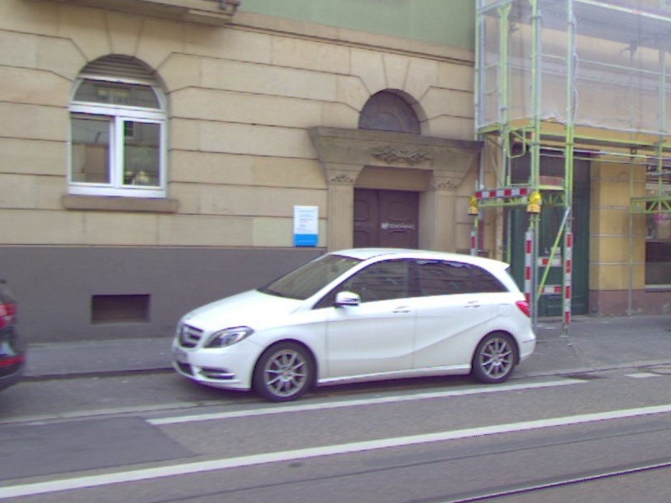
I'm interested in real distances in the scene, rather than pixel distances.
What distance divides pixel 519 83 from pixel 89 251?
26.6 feet

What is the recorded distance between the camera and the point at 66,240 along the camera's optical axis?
11335 millimetres

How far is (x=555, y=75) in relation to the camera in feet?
49.5

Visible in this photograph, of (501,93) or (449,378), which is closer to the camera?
(449,378)

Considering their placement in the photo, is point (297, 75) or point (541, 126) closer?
point (297, 75)

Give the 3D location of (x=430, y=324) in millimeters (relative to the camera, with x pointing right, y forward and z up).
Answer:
(1103, 9218, -806)

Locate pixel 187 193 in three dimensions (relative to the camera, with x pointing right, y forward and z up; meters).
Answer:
(-2.15, 12.07, 0.82)

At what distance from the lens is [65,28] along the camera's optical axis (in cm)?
1127

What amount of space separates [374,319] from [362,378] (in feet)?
2.39

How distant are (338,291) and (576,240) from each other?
28.6ft

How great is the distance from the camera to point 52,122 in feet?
36.7

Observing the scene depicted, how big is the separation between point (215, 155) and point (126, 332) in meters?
2.81

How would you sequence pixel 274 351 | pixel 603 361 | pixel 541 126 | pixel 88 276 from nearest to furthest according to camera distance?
pixel 274 351 → pixel 603 361 → pixel 88 276 → pixel 541 126

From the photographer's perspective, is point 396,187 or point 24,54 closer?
point 24,54

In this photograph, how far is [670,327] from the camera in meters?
13.5

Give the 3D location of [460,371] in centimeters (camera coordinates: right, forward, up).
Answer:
(152, 969, -140)

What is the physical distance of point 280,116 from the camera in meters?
12.7

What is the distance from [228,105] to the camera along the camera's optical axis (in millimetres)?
12293

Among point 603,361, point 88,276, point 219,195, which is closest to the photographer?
point 603,361

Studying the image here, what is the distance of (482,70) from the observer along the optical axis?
1417cm

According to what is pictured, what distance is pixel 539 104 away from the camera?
49.0 ft

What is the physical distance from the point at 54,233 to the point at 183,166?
1.99 metres

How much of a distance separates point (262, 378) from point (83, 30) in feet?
18.8
